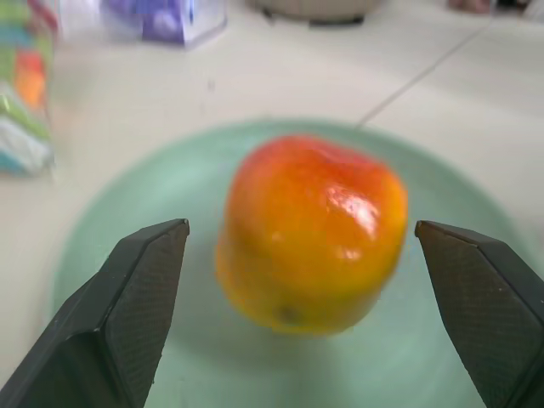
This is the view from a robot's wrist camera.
What is the depth value of the fruit at x=309, y=234, in cm? Roughly is fine. about 9 cm
How much distance separates the camera from the point at x=131, y=323, in cm? Roughly is fine. about 6 cm
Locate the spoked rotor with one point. The camera can't see the spoked rotor from here.
